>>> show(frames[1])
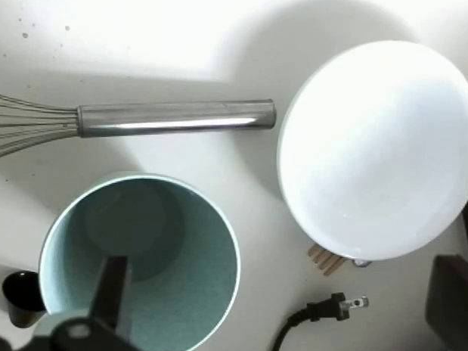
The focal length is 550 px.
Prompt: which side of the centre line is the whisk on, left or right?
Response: left

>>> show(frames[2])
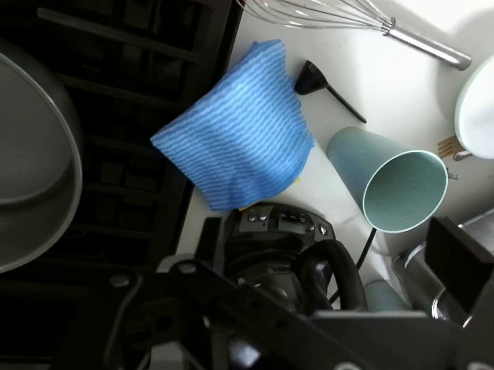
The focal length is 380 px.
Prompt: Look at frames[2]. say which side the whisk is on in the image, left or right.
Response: right

